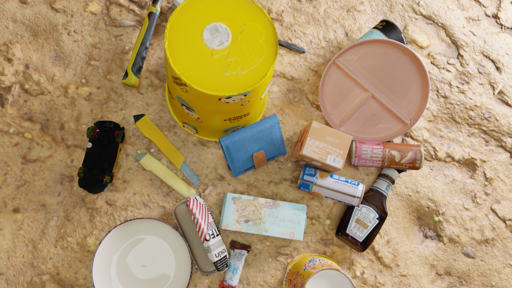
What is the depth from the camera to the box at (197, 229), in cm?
74.1
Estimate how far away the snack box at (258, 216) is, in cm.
76.6
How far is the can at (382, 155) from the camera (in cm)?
80.3
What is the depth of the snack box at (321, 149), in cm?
78.5
